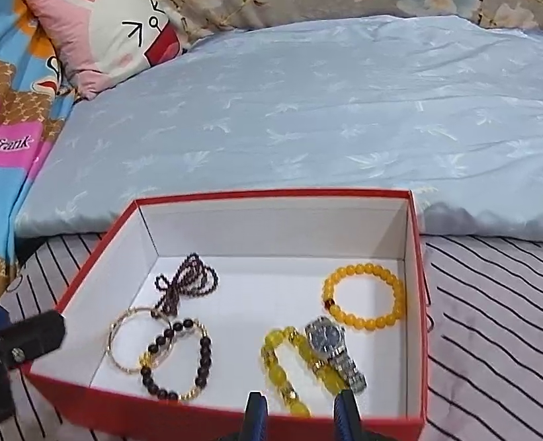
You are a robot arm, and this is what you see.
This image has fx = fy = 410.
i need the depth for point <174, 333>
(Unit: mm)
292 mm.

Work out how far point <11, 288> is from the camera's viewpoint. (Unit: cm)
38.1 cm.

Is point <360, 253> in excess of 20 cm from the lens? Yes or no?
Yes.

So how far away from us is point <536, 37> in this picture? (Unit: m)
0.815 m.

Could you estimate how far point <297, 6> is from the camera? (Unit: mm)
977 mm.

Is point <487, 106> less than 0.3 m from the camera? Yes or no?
No.

